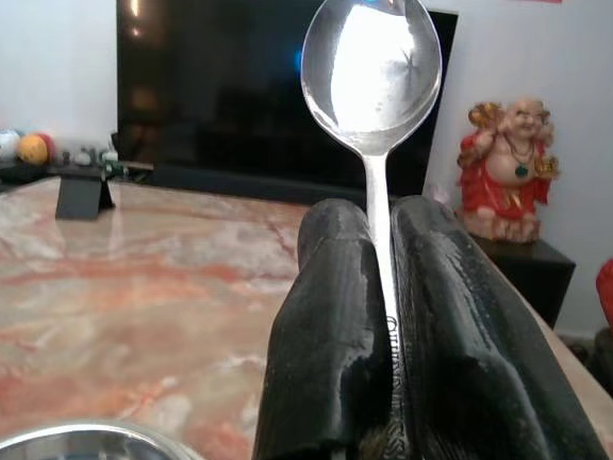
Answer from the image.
### Tell me: point (191, 213) or point (552, 368), which is nearer the camera?
point (552, 368)

### hey which is further back, point (156, 244) or point (0, 313)
point (156, 244)

### Point to a spoon. If it isn't there, say not visible.
(371, 54)

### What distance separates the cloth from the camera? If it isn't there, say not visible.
not visible

